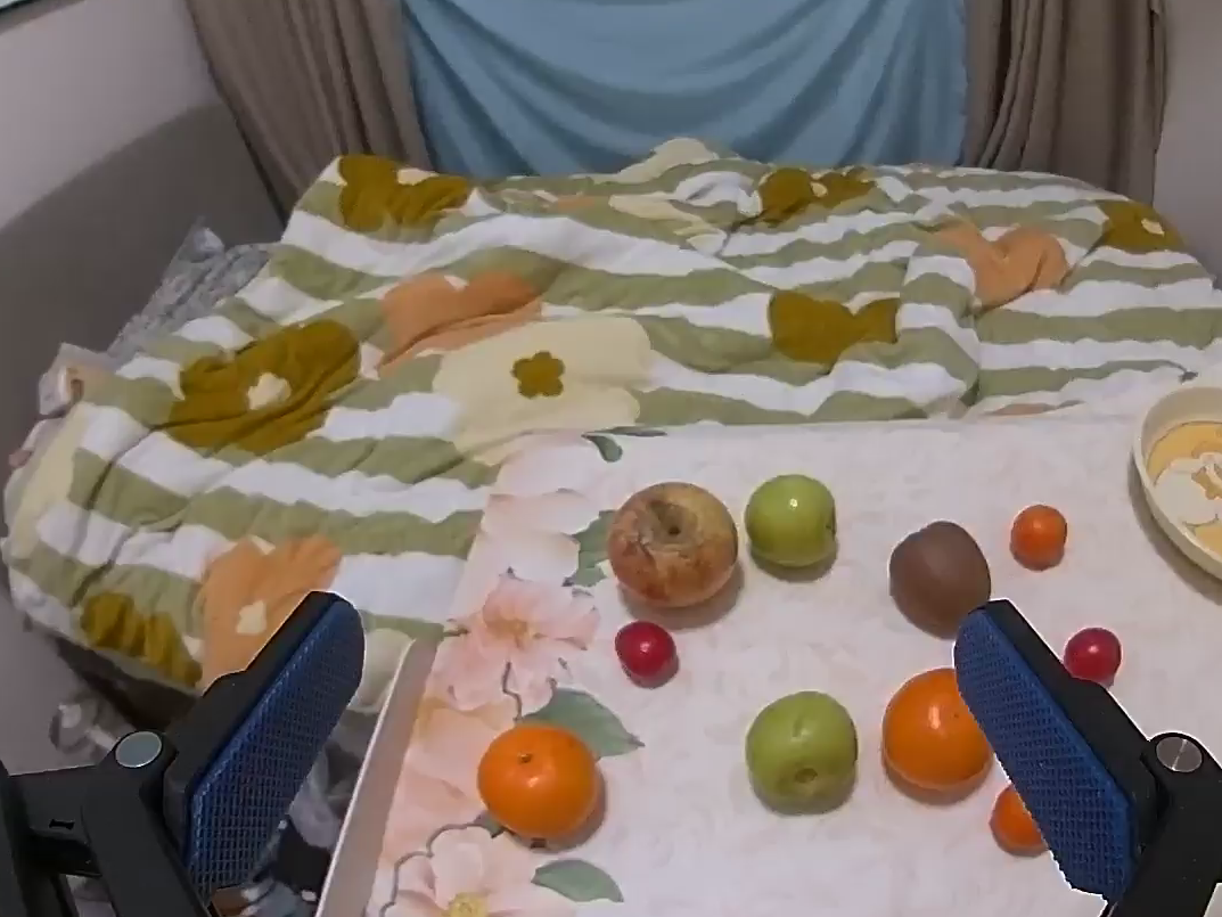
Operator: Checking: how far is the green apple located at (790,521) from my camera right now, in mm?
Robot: approx. 386 mm
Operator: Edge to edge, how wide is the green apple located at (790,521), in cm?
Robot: approx. 5.2 cm
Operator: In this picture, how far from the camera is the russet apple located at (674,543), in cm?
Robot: approx. 36.9 cm
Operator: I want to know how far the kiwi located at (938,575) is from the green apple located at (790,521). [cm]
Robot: approx. 8.9 cm
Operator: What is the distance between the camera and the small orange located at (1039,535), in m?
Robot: approx. 0.369 m
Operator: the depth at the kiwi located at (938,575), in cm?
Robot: approx. 34.9 cm
